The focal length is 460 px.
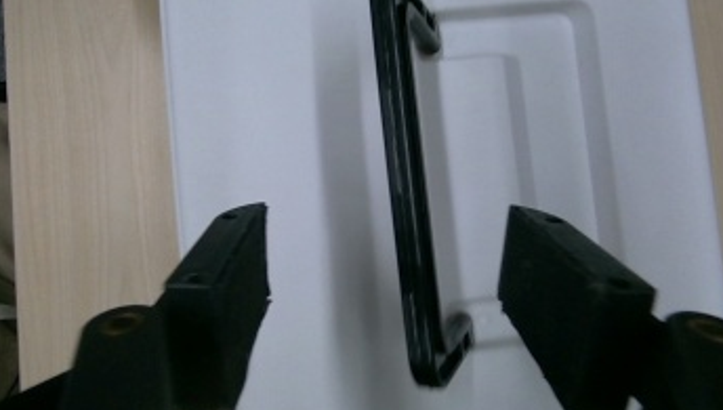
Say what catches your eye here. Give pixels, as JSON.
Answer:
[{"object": "handle", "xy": [404, 183]}]

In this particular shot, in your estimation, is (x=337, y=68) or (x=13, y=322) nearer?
(x=337, y=68)

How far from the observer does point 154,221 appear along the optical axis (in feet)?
0.936

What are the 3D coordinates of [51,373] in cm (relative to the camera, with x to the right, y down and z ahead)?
(-19.5, 10.6, 27.7)

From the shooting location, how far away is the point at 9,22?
28.4 centimetres

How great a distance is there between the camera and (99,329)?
61 mm

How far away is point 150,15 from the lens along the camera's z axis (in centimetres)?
29.1

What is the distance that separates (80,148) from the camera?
0.932 ft

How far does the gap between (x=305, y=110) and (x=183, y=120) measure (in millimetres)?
44

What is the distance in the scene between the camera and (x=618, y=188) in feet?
0.561

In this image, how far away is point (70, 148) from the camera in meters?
0.284

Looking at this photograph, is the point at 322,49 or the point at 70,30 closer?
the point at 322,49

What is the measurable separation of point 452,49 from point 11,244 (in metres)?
0.387

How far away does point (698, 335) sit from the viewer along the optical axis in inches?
2.57

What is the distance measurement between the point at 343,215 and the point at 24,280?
24.2 centimetres

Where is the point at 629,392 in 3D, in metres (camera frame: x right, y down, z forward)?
(0.043, 0.030, 0.075)

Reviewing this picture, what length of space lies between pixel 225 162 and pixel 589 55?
139mm

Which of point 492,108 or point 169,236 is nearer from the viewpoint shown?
point 492,108
